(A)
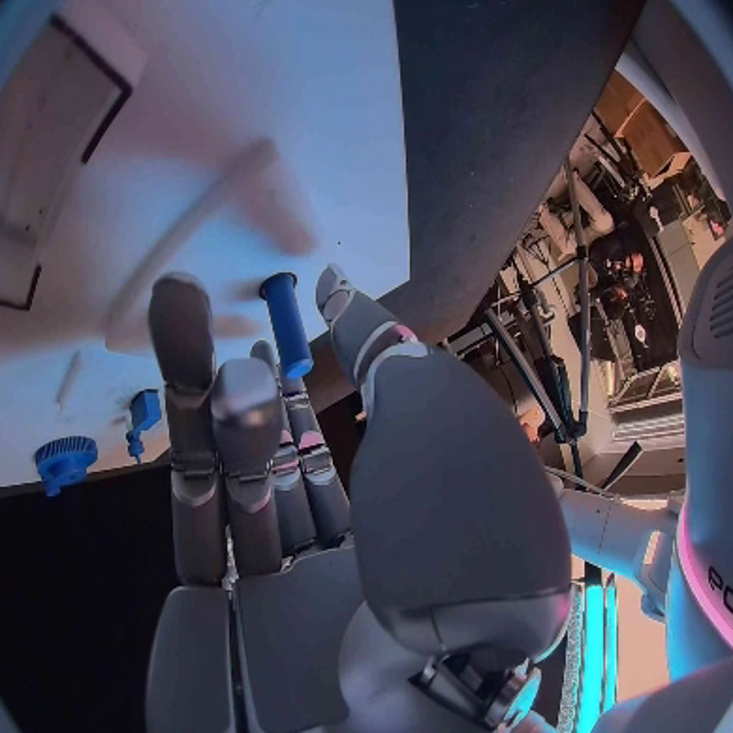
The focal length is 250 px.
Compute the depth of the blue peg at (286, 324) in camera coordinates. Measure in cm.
12.0 cm.
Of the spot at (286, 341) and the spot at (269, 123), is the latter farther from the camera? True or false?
False.
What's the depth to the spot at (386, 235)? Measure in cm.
15.6 cm.
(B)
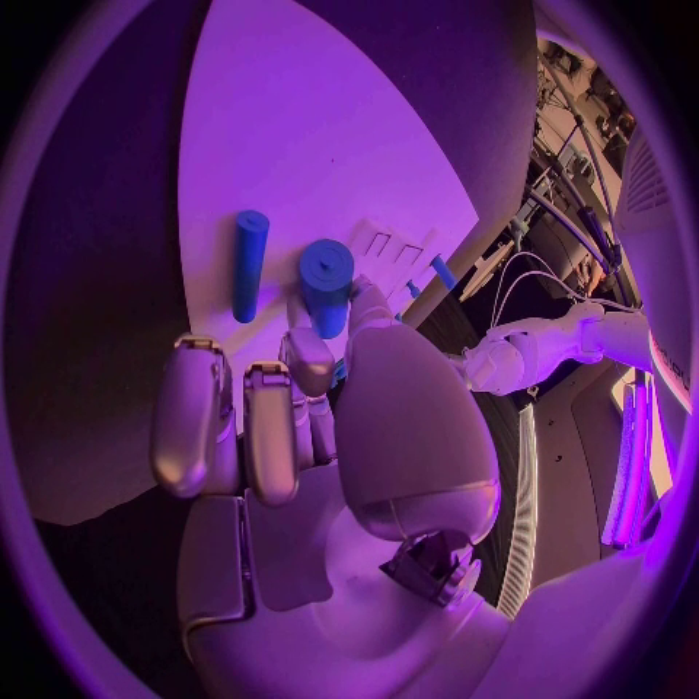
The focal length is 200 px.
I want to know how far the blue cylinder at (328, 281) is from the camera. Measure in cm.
10.7 cm.
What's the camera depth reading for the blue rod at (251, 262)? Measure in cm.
7.6 cm.
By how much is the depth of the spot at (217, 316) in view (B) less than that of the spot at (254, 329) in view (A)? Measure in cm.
5.6 cm.
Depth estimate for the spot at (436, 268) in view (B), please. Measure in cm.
24.8 cm.
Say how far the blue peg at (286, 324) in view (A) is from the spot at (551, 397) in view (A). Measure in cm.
69.4 cm.
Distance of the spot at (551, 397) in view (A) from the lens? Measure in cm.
56.4 cm.
